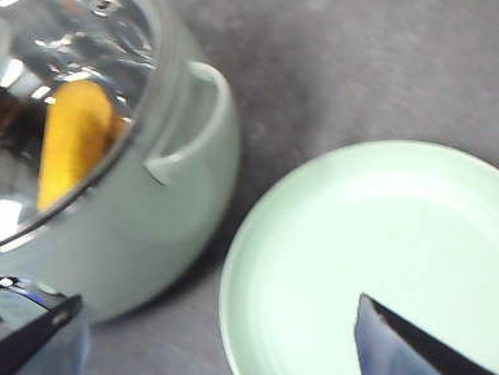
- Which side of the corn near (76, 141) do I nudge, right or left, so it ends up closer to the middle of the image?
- Left
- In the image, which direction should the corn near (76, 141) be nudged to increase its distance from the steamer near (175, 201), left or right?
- Left
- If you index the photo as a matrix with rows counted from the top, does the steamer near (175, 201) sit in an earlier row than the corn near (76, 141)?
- No
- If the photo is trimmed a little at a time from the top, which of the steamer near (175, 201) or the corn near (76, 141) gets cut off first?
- The corn
